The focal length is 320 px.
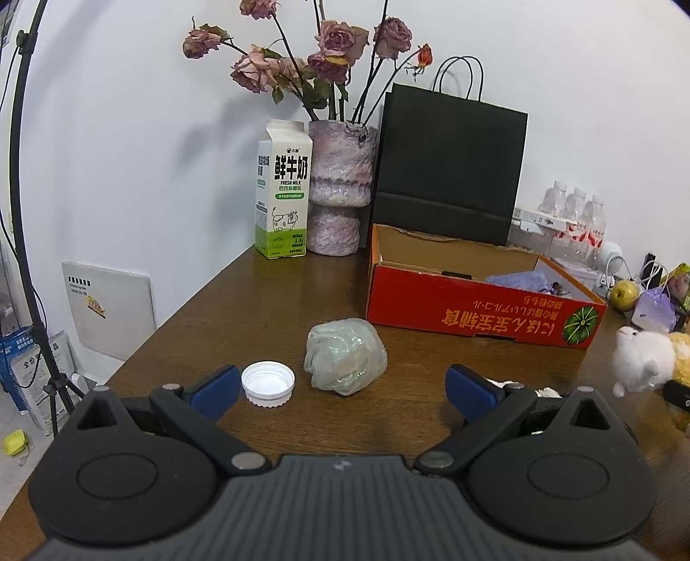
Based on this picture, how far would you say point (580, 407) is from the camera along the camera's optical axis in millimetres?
75

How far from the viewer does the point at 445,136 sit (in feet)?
1.58

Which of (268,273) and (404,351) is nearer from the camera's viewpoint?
(404,351)

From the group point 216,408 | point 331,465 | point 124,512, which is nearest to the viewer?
point 124,512

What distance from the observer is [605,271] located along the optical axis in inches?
22.75

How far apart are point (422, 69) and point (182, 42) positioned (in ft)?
1.92

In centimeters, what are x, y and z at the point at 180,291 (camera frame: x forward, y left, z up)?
(76.2, 42.4, -0.9)

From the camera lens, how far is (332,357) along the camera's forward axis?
0.23m

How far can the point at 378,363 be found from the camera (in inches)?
9.50

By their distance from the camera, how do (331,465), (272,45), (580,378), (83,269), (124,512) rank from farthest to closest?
(83,269), (272,45), (580,378), (331,465), (124,512)

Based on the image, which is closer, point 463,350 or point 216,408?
point 216,408

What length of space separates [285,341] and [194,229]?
518mm

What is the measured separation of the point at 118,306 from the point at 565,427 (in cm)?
103.0

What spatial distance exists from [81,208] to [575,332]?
45.91 inches

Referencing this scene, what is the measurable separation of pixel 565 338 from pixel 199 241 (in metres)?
0.75

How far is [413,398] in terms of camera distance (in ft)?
0.83

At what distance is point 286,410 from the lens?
0.744 ft

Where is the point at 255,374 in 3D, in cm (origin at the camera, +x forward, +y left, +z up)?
(23.6, 6.8, -6.7)

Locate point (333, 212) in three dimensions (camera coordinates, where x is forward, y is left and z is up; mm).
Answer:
(546, 17, 129)

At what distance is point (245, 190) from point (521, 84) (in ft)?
2.13

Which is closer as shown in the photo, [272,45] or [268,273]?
[268,273]

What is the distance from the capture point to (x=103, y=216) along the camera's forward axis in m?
0.70

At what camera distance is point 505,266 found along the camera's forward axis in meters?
0.54
